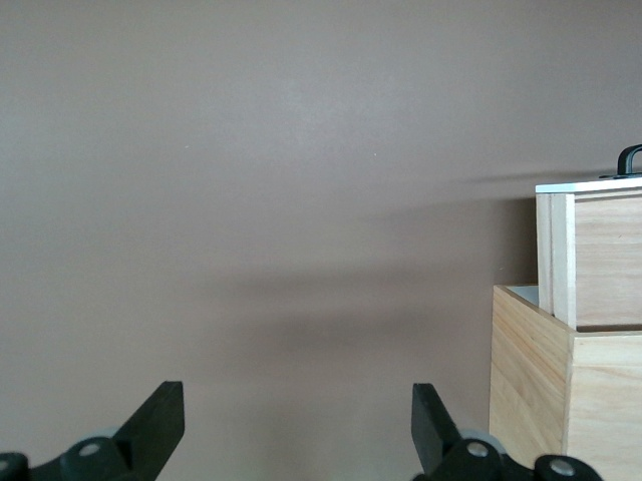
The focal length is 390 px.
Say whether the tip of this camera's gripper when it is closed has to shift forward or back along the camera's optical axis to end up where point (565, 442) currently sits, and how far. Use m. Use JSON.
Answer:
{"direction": "forward", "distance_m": 0.234}

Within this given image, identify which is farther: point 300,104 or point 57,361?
point 57,361

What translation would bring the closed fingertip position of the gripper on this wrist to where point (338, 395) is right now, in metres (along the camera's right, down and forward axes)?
(0.033, 0.177, 0.451)

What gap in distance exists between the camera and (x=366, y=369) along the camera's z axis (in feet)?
1.995

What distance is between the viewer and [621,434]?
1.289ft

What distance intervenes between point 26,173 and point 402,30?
0.582 metres

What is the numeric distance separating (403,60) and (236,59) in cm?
23.4

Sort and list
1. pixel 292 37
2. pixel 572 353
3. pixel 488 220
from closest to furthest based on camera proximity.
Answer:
1. pixel 572 353
2. pixel 292 37
3. pixel 488 220

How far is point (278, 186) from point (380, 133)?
0.543 ft

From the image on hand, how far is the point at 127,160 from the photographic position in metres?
0.566

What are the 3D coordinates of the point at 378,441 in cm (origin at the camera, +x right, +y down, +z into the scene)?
(8.8, 31.9, 62.7)

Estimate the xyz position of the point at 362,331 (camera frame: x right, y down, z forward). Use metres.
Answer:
(0.059, 0.133, 0.600)

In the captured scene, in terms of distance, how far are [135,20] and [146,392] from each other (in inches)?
21.90

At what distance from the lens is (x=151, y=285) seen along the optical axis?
1.950 ft

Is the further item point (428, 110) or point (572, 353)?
point (428, 110)

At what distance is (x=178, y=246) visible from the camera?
0.585 m

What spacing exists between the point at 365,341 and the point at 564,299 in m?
0.284

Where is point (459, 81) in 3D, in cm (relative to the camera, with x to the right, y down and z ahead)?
(19.0, -22.9, 54.1)

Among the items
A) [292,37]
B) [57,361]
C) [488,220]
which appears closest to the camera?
[292,37]

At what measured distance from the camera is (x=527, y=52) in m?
0.533

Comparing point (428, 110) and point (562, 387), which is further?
point (428, 110)

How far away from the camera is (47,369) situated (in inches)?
24.33

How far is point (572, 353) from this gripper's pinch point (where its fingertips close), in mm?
340

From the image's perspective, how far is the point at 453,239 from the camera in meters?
0.577

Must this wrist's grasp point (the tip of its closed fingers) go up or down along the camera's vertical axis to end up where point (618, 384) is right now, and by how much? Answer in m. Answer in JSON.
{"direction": "down", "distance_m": 0.077}

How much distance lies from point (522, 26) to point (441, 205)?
0.265 m

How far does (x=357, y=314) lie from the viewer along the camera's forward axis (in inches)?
23.45
